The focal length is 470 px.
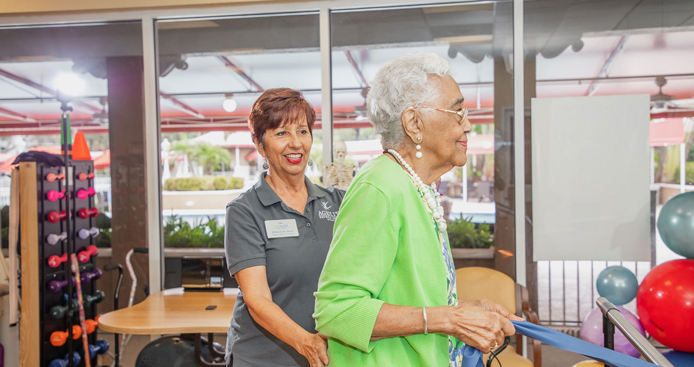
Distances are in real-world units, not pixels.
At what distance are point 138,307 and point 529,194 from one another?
9.34 feet

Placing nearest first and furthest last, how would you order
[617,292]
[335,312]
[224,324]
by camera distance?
1. [335,312]
2. [224,324]
3. [617,292]

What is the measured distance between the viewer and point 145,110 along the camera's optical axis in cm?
381

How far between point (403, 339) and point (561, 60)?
308 cm

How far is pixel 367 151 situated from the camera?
3748 mm

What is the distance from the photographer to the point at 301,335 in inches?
56.9

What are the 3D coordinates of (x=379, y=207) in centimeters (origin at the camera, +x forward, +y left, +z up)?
(108, -7, -5)

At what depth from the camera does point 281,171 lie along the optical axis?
1842 mm

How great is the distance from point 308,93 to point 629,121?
2.37m

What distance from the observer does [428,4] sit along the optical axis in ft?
11.8

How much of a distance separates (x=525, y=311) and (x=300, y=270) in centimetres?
196

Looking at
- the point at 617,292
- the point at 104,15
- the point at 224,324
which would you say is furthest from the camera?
the point at 104,15

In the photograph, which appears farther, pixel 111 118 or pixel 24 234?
pixel 111 118

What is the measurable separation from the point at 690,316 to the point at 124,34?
440cm

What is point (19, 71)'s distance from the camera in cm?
405

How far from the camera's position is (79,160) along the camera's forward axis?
3.36 meters

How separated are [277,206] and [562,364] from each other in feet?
9.51

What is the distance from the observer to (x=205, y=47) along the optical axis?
3.85 meters

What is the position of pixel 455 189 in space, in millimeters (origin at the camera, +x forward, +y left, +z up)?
(3727, -858, -47)

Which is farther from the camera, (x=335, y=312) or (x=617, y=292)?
(x=617, y=292)

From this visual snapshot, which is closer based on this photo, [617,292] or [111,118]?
[617,292]

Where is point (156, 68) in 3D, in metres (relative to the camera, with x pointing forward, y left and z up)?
(3.85, 1.55, 0.94)

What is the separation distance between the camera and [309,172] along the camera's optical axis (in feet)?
12.3
